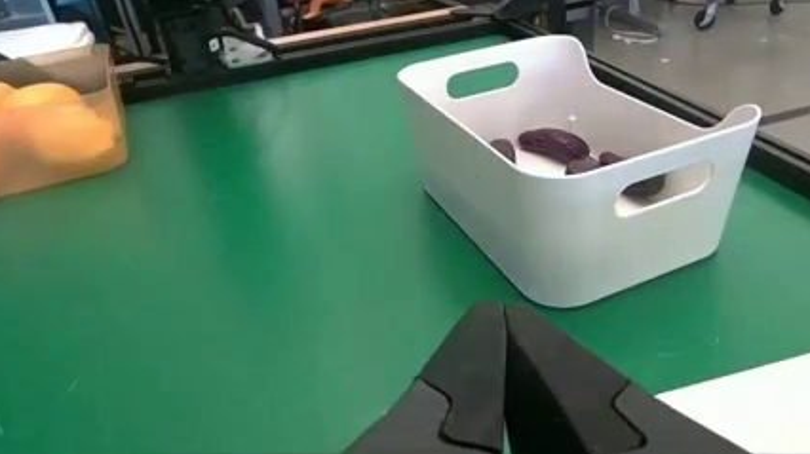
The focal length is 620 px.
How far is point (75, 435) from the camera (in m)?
0.267
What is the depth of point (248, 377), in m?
0.289
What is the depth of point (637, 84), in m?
0.532
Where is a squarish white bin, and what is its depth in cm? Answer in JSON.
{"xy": [578, 242], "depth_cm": 28.8}
